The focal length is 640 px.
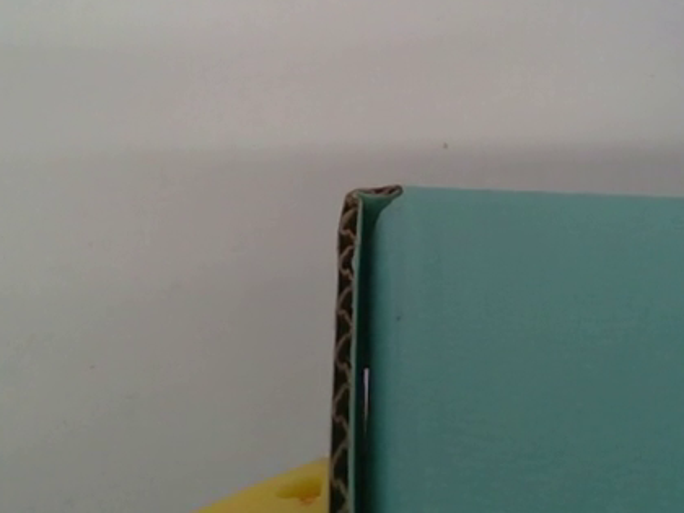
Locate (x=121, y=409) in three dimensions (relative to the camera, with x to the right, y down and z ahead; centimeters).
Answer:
(-6.4, 4.5, 18.9)

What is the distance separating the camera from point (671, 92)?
10.91 inches

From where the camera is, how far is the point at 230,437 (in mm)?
189

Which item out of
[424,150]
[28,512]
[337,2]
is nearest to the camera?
[28,512]

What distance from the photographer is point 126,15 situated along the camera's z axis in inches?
10.07

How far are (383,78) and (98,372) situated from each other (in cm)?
15.4

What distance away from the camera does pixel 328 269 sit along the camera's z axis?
0.712ft

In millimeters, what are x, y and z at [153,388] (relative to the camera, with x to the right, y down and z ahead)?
(-56, 39, 193)

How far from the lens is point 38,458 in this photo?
0.18 meters

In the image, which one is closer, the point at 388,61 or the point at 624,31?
the point at 388,61

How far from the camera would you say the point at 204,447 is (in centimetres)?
18.7

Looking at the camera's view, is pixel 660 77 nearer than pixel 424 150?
No

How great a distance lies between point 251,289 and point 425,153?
3.40 inches

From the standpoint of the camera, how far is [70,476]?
17.9 centimetres

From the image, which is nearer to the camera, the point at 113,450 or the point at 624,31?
the point at 113,450

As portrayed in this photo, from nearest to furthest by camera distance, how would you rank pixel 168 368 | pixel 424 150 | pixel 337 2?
pixel 168 368 → pixel 424 150 → pixel 337 2

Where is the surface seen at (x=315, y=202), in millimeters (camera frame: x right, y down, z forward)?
(-9, -19, 228)

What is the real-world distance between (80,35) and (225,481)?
0.580 feet

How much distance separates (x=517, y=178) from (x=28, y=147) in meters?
0.18

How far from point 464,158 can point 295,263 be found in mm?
80

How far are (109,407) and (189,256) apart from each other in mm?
54

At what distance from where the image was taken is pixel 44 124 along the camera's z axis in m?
0.23

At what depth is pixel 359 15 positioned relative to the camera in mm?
272
